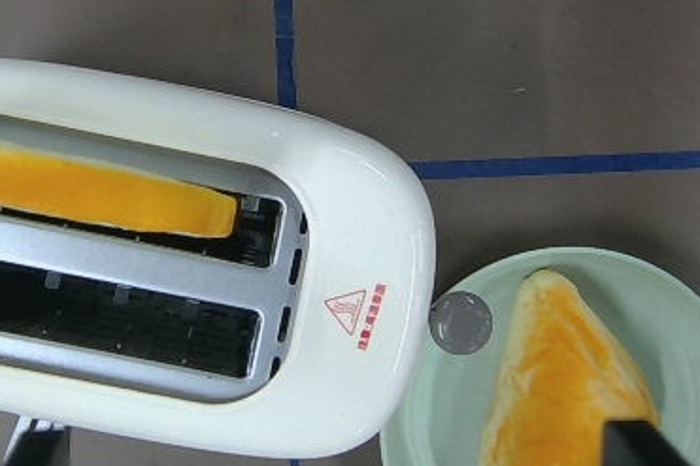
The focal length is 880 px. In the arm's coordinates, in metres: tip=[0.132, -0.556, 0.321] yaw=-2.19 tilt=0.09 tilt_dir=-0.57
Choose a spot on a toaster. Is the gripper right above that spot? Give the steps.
Toaster: pixel (270, 338)
Spot straight below the gripper: (301, 276)
Gap right in the picture ≈ -0.011 m
Gap up in the picture ≈ -0.024 m
Picture right, in the arm's axes = (cos(yaw), sin(yaw)) = (cos(-2.19), sin(-2.19)) = (-0.580, -0.814)
Picture up, in the arm's axes = (-sin(yaw), cos(yaw)) = (0.814, -0.580)
Move = gap right × picture right + gap up × picture up = -0.011 × (-0.580, -0.814) + (-0.024) × (0.814, -0.580) = (-0.013, 0.023) m
Target = tip + move = (0.132, -0.556) + (-0.013, 0.023) = (0.119, -0.533) m
Length of the move = √((-0.013)² + 0.023²) = 0.026 m
Lined up (within 0.02 m)? 0.026 ≥ 0.02, so no
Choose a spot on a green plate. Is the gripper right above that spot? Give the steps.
Green plate: pixel (657, 316)
Spot straight below the gripper: (301, 276)
Gap right in the picture ≈ 0.197 m
Gap up in the picture ≈ -0.056 m
Picture right, in the arm's axes = (cos(yaw), sin(yaw)) = (cos(-2.19), sin(-2.19)) = (-0.580, -0.814)
Picture up, in the arm's axes = (-sin(yaw), cos(yaw)) = (0.814, -0.580)
Move = gap right × picture right + gap up × picture up = 0.197 × (-0.580, -0.814) + (-0.056) × (0.814, -0.580) = (-0.160, -0.128) m
Target = tip + move = (0.132, -0.556) + (-0.160, -0.128) = (-0.028, -0.684) m
Length of the move = √((-0.160)² + (-0.128)²) = 0.205 m
Lined up (within 0.02 m)? 0.205 ≥ 0.02, so no
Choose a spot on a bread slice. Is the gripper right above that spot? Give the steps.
Bread slice: pixel (568, 380)
Spot straight below the gripper: (301, 276)
Gap right in the picture ≈ 0.137 m
Gap up in the picture ≈ -0.080 m
Picture right, in the arm's axes = (cos(yaw), sin(yaw)) = (cos(-2.19), sin(-2.19)) = (-0.580, -0.814)
Picture up, in the arm's axes = (-sin(yaw), cos(yaw)) = (0.814, -0.580)
Move = gap right × picture right + gap up × picture up = 0.137 × (-0.580, -0.814) + (-0.080) × (0.814, -0.580) = (-0.145, -0.065) m
Target = tip + move = (0.132, -0.556) + (-0.145, -0.065) = (-0.013, -0.621) m
Length of the move = √((-0.145)² + (-0.065)²) = 0.159 m
Lined up (within 0.02 m)? 0.159 ≥ 0.02, so no
